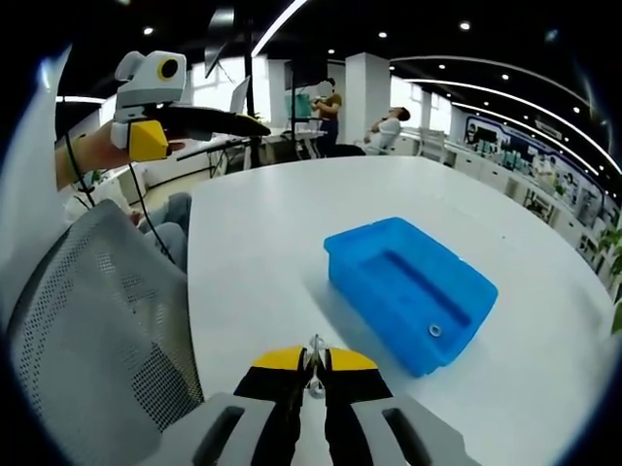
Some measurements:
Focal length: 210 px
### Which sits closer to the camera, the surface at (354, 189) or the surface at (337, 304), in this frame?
The surface at (337, 304)

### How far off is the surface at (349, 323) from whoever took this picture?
~0.190 metres

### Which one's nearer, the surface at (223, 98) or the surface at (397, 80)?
The surface at (223, 98)

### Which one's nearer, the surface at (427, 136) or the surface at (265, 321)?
The surface at (265, 321)

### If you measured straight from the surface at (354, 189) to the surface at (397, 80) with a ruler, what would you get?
~5.250 metres

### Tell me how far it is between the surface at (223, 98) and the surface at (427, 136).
~3.654 metres

